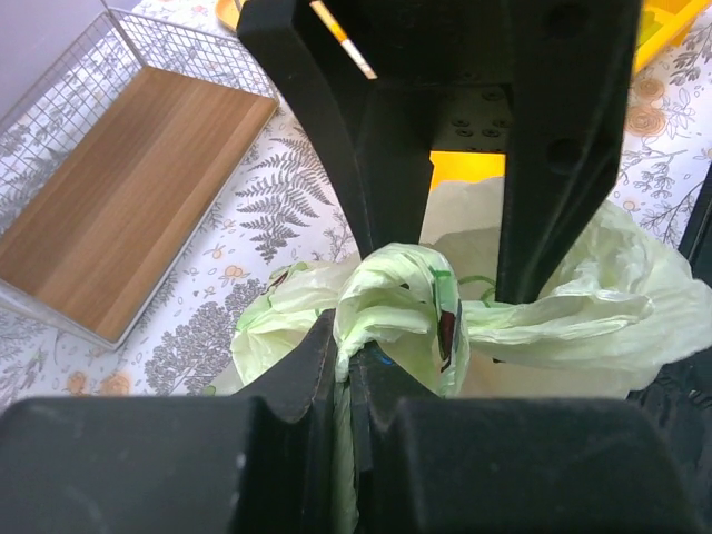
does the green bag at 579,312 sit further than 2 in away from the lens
yes
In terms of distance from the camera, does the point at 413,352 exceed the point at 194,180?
no
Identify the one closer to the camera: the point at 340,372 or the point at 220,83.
point at 340,372
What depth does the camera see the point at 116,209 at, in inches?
17.0
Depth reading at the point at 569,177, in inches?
4.2
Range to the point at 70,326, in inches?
15.1
